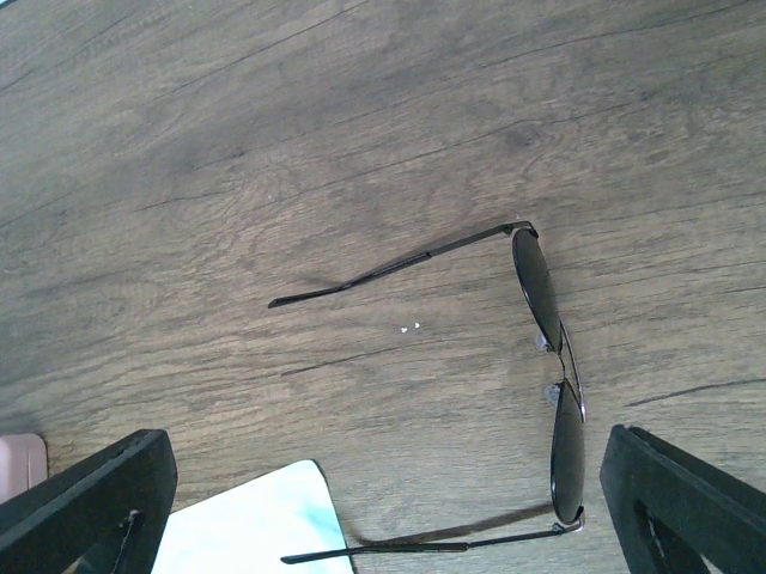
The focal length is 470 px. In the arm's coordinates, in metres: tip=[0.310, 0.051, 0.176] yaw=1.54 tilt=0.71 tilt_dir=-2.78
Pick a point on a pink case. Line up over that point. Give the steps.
Pink case: at (19, 460)
Where the gripper would land: (484, 412)
Error right in the image ≈ -0.319 m
Error up in the image ≈ -0.039 m
Image right, in the arm's axes = (cos(yaw), sin(yaw)) = (cos(1.54), sin(1.54)) = (0.031, 1.000)
Image up, in the arm's axes = (-sin(yaw), cos(yaw)) = (-1.000, 0.031)
Move = error right · image right + error up · image up = -0.319 · (0.031, 1.000) + (-0.039) · (-1.000, 0.031) = (0.029, -0.320) m
New position = tip + move = (0.310, 0.051) + (0.029, -0.320) = (0.339, -0.269) m
Distance to move = √(0.029² + (-0.320)²) = 0.321 m
Lined up to begin with (within 0.02 m)? 0.321 ≥ 0.02, so no
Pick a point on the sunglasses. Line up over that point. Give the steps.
Sunglasses: at (535, 285)
Where the gripper would land: (484, 412)
Error right in the image ≈ 0.029 m
Error up in the image ≈ 0.058 m
Image right, in the arm's axes = (cos(yaw), sin(yaw)) = (cos(1.54), sin(1.54)) = (0.031, 1.000)
Image up, in the arm's axes = (-sin(yaw), cos(yaw)) = (-1.000, 0.031)
Move = error right · image right + error up · image up = 0.029 · (0.031, 1.000) + 0.058 · (-1.000, 0.031) = (-0.057, 0.031) m
New position = tip + move = (0.310, 0.051) + (-0.057, 0.031) = (0.253, 0.082) m
Distance to move = √((-0.057)² + 0.031²) = 0.065 m
Lined up to begin with (within 0.02 m)? 0.065 ≥ 0.02, so no
